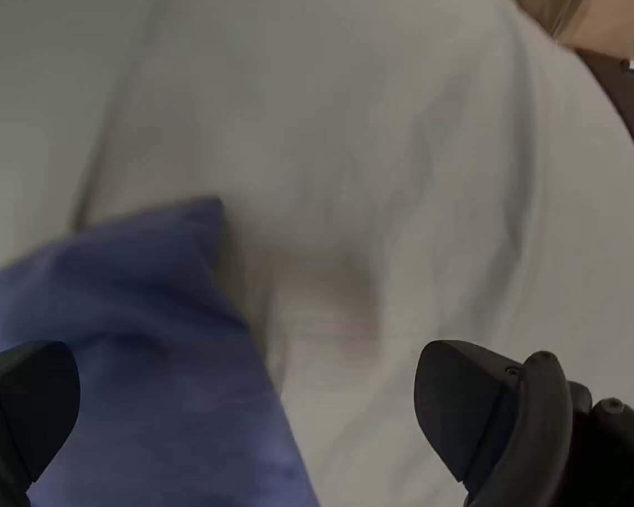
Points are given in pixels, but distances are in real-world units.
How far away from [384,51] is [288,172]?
0.350 ft

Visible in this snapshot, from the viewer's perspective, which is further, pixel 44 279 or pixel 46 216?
pixel 46 216

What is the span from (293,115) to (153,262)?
9.7 centimetres

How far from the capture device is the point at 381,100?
15.7 cm

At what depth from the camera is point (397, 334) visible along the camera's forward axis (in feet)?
0.432

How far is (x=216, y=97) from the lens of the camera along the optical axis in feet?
0.470

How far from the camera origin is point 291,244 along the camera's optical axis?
0.133 m

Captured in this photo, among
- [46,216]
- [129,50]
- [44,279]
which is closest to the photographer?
[44,279]

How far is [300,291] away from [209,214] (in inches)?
1.96

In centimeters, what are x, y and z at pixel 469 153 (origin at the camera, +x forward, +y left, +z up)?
(15.7, -8.6, 5.0)

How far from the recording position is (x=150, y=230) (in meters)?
0.114

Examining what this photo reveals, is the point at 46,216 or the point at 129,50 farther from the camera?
the point at 129,50

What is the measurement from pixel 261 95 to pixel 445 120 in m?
0.104

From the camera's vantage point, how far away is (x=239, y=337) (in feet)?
0.402

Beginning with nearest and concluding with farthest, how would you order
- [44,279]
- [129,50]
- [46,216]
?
[44,279] < [46,216] < [129,50]

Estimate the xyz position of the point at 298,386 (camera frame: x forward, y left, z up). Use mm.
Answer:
(121, 5, -53)

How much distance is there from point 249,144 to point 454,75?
13.9 centimetres

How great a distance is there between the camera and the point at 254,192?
0.443 ft

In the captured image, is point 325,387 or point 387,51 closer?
point 325,387

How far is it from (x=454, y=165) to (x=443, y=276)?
58 mm

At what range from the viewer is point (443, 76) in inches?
6.64

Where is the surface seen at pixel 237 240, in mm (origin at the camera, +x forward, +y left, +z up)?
(129, 33, 5)

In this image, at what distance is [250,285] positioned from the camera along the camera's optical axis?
12.7 cm
